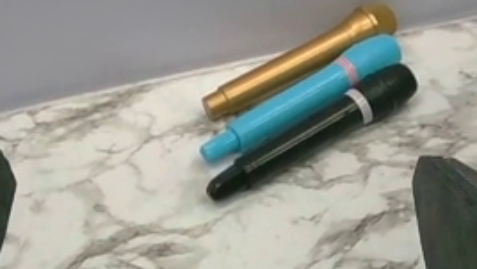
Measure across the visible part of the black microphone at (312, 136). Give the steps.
Actual size ≈ 23.3 cm
Edges: (213, 199), (412, 74)
Apparent size = √((412 − 213)² + (199 − 74)²) = 235 px
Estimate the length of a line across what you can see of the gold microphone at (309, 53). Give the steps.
Actual size ≈ 23.2 cm
Edges: (206, 108), (392, 11)
Apparent size = √((392 − 206)² + (108 − 11)²) = 210 px
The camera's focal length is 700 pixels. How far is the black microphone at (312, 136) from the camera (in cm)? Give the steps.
Depth = focal length × actual size / apparent size = 700 × 23.3 / 235 = 69.4 cm
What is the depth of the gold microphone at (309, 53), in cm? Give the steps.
Depth = focal length × actual size / apparent size = 700 × 23.2 / 210 = 77.3 cm
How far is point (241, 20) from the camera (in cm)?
75.3
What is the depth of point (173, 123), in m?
0.725
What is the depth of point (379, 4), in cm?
77.4
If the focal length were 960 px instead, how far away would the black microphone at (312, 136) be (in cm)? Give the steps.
Depth = focal length × actual size / apparent size = 960 × 23.3 / 235 = 95.2 cm
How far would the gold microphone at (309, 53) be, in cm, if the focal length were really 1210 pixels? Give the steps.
Depth = focal length × actual size / apparent size = 1210 × 23.2 / 210 = 133.7 cm
